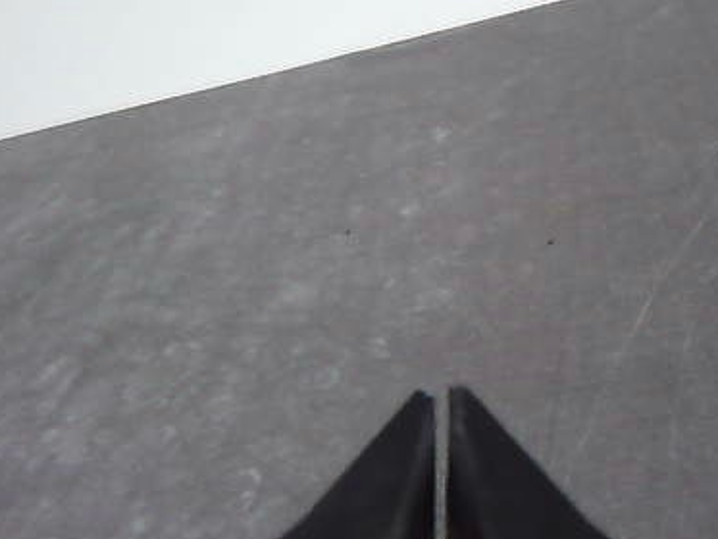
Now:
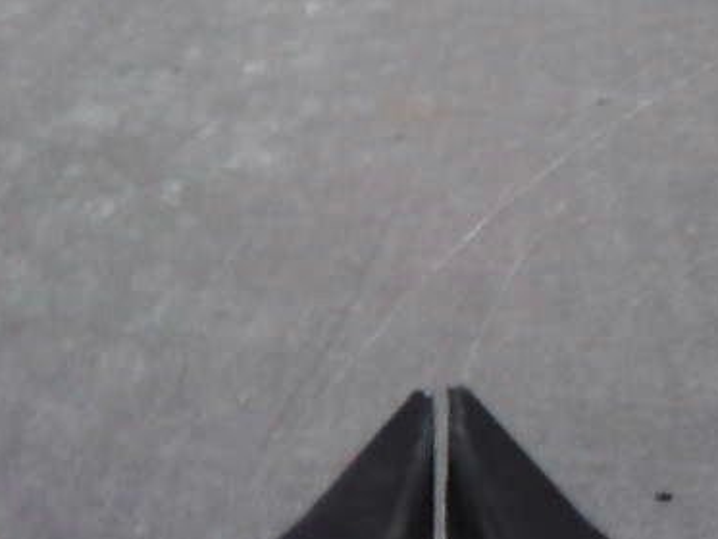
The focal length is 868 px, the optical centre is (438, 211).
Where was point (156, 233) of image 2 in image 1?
[380, 388]
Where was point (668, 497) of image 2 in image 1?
out of view
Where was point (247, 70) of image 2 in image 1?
[404, 214]
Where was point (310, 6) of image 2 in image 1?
[439, 134]
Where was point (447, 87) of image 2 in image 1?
[578, 179]
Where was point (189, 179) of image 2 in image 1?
[390, 331]
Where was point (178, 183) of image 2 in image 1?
[382, 337]
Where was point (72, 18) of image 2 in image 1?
[251, 207]
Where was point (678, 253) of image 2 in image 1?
out of view
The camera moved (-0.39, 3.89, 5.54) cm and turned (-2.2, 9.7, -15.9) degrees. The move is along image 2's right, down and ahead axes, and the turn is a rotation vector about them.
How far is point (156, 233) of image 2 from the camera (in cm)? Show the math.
Same point in image 1: (380, 388)
Lens distortion: small
Without the rotation = (380, 388) rotated by (2.2, -9.7, 15.9) degrees = (189, 315)
Parallax in y = 315 - 233 = 82 px
Pixels from centre = 315 - 211 = 104 px
Depth = (focal length · move down - pixels from centre · move ahead) / parallax = (868 · 3.89 - 104 · 5.54) / 82 = (3376.52 - 576.16) / 82 = 2800.36 / 82 = 34.2 cm
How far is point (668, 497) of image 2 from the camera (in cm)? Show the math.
Same point in image 1: out of view, so can't triangulate
Depth ≈ 25.9 cm
